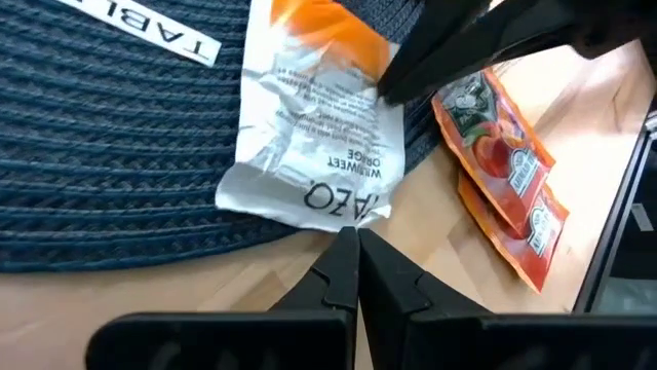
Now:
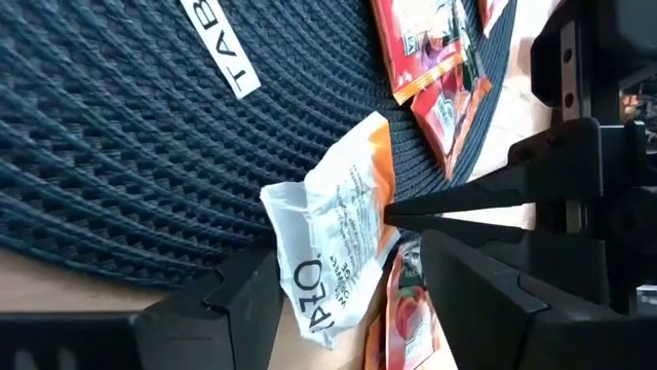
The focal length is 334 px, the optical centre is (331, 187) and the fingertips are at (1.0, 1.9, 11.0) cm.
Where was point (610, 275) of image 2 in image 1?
out of view
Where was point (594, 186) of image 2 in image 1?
out of view
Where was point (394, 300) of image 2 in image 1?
[466, 150]
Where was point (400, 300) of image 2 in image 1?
[473, 146]
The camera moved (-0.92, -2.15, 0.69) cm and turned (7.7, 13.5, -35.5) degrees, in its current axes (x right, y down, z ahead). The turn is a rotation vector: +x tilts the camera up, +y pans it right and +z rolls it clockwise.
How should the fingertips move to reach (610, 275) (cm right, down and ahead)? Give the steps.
In image 1: out of view, so can't triangulate
Depth ≈ 12.1 cm
Right of the camera ≈ 10.3 cm
Down from the camera ≈ 3.2 cm
From the fingertips = (right, down, depth) − fingertips = (10.3, 3.2, 12.1) − (1.0, 1.9, 11.0) = (9.3, 1.3, 1.1) cm
Is that point where the fingertips would close? no
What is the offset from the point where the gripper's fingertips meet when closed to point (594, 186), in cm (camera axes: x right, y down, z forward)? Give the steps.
In image 1: out of view, so can't triangulate
Depth ≈ 11.6 cm
Right of the camera ≈ 9.3 cm
Down from the camera ≈ 0.0 cm
From the fingertips = (right, down, depth) − fingertips = (9.3, 0.0, 11.6) − (1.0, 1.9, 11.0) = (8.3, -1.9, 0.6) cm
Is that point where the fingertips would close? no
